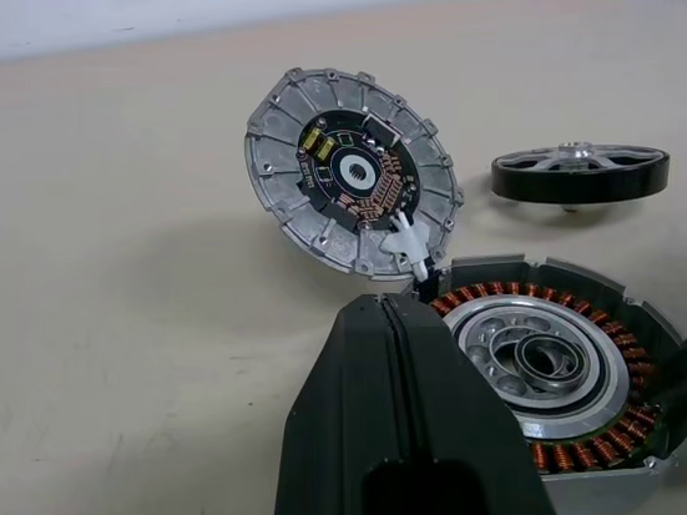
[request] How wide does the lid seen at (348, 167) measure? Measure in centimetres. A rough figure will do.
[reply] 8 cm
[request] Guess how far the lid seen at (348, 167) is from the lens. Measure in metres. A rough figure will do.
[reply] 0.18 m
